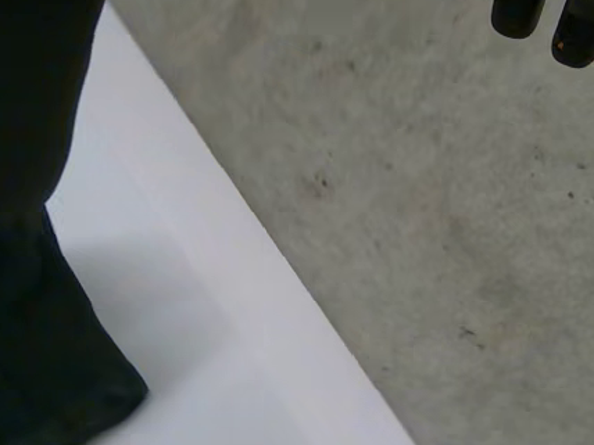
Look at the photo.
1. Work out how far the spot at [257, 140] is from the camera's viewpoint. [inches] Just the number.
22.1
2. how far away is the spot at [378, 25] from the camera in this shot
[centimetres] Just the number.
51.4
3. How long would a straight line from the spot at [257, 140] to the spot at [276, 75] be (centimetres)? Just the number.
6.9
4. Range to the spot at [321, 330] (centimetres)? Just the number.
52.5
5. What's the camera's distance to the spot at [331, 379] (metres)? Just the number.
0.475
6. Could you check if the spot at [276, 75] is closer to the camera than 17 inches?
No
